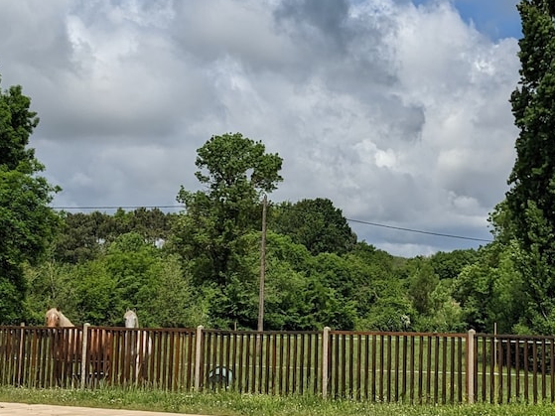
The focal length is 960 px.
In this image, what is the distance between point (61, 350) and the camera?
1637 cm

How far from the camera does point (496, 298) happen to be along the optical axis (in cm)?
3278

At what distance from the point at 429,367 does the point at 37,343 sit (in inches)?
268

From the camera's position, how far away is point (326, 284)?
65506 millimetres

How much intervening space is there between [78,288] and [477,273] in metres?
22.3

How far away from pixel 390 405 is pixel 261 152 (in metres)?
34.4

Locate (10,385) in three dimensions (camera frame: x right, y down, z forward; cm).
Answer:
(-445, 295, 1659)

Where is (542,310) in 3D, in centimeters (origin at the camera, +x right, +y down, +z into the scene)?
(637, 245, 2312)

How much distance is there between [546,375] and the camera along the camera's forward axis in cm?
1268

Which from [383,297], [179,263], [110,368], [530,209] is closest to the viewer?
[110,368]

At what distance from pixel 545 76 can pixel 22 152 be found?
18336 millimetres

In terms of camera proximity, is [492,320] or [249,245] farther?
[249,245]

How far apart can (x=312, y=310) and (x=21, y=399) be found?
40.2 m

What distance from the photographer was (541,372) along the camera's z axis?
12.8 meters

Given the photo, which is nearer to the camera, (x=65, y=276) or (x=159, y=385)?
(x=159, y=385)

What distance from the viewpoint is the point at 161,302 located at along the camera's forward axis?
43806 mm

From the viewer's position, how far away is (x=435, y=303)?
176 feet

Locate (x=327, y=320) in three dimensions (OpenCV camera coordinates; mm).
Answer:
(2934, 6549, 57062)

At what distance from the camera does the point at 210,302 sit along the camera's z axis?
46652 mm

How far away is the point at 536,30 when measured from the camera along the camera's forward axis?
22901 mm

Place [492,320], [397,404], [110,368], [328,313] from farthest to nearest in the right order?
[328,313], [492,320], [110,368], [397,404]

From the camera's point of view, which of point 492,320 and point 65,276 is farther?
point 65,276

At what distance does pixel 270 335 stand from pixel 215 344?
100cm
